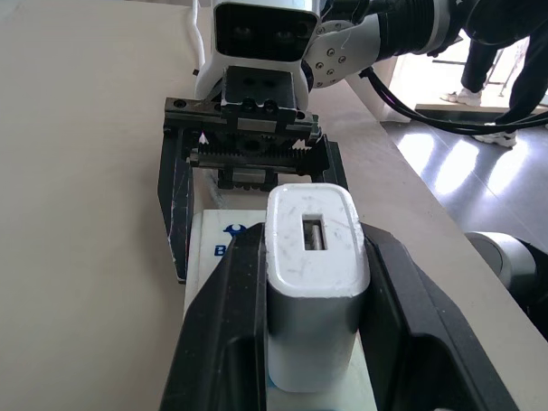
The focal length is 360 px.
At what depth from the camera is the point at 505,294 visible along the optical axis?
0.18 m

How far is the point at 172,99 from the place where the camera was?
0.17 metres

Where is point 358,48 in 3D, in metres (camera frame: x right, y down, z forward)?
(0.056, -0.105, 0.237)

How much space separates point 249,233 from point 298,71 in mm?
108

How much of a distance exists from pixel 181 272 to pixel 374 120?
23.6 cm

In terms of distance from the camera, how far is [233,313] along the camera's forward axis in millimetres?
63

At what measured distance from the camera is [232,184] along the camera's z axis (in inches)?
7.82

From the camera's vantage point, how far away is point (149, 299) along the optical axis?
16.3 centimetres

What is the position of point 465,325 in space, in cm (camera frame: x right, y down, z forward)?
(3.4, 2.2, 6.4)

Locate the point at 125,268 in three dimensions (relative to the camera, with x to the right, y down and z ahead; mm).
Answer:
(-73, 31, 174)

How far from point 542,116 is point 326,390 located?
279mm

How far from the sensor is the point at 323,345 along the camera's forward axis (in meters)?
0.08

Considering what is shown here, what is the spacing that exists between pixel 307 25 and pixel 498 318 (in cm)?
16.3

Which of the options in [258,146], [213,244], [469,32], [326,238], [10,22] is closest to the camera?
[326,238]

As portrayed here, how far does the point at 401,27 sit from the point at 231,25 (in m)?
0.14

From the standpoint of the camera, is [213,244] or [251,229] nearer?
[251,229]

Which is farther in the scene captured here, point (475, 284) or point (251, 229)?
point (475, 284)

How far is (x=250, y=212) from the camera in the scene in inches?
5.92

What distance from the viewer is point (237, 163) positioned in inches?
7.35

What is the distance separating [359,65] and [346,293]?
0.22 metres

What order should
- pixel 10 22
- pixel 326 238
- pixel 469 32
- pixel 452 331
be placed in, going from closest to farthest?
pixel 452 331, pixel 326 238, pixel 469 32, pixel 10 22

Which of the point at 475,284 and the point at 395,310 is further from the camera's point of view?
the point at 475,284

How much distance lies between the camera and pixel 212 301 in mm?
66
